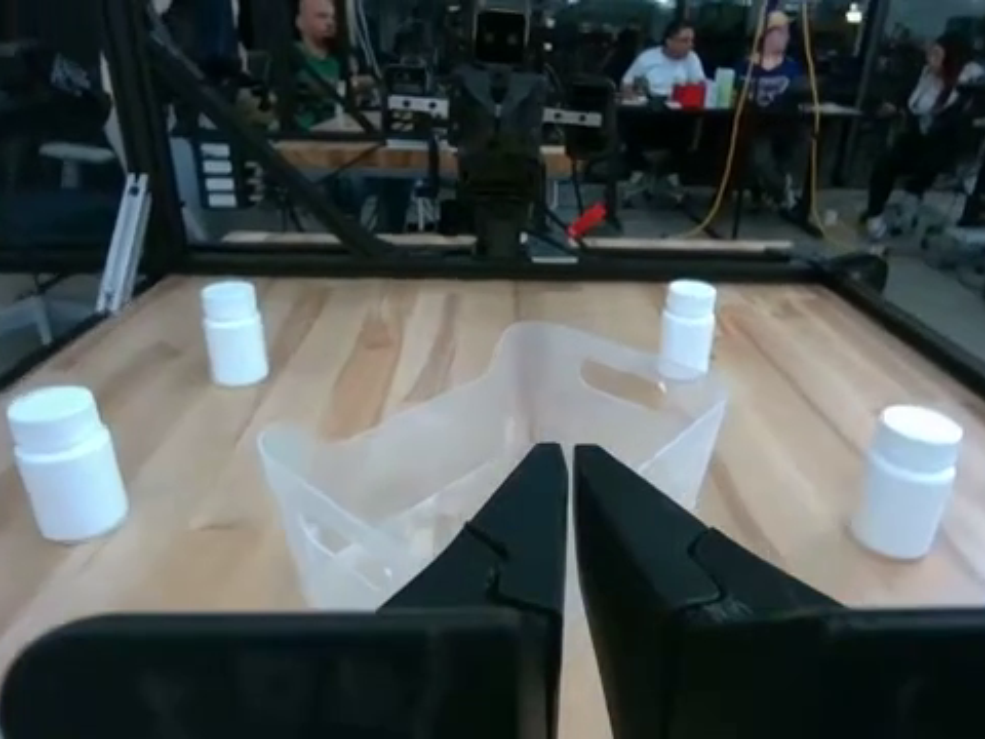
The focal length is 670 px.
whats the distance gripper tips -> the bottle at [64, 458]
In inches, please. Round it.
Roughly 12 inches.
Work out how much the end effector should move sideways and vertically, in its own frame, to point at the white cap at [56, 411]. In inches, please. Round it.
Left: 9 inches; down: 3 inches.
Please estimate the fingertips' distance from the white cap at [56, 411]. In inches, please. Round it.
Roughly 12 inches.
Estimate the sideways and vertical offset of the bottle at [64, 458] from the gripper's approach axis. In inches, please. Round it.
Left: 9 inches; down: 4 inches.
